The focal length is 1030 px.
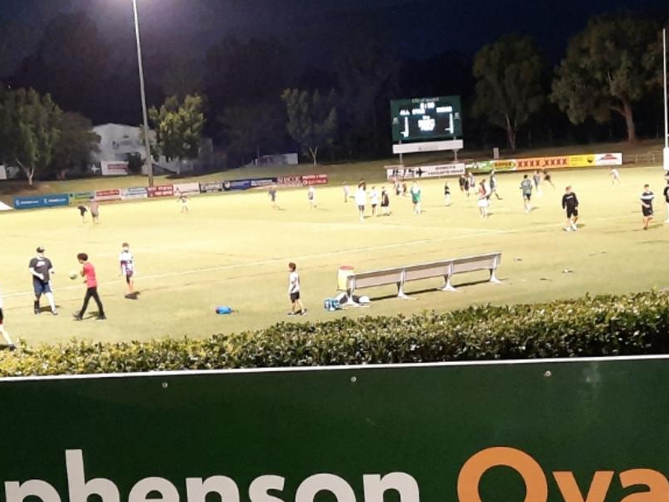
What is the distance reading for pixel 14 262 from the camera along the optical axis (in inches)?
1397

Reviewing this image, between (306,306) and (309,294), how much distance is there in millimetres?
1668

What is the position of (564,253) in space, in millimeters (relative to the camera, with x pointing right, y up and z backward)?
(6441, -57, -28671)

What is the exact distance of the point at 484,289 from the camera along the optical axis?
23447 millimetres

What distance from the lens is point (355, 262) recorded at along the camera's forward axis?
3067 centimetres

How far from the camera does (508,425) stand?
246 centimetres

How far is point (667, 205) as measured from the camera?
37623 millimetres

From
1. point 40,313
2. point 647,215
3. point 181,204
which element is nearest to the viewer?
point 40,313

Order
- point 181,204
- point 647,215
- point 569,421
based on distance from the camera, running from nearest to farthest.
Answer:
point 569,421, point 647,215, point 181,204

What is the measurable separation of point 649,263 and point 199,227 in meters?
25.0

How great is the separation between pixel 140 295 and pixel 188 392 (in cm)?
2358

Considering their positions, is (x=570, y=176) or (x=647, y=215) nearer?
(x=647, y=215)

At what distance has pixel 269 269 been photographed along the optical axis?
96.2ft

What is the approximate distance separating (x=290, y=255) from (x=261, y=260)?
1.45m

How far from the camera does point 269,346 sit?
7121mm

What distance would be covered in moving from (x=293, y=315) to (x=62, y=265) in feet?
48.6

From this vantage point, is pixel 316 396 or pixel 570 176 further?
pixel 570 176

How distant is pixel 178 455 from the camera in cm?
261

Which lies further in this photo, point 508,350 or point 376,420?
point 508,350

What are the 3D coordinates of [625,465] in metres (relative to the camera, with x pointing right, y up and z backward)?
(0.69, -0.51, -2.43)

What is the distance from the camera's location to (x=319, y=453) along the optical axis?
2.55m

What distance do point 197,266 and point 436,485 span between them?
28.9 m

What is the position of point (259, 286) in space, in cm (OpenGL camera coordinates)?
(-187, -90, -2588)
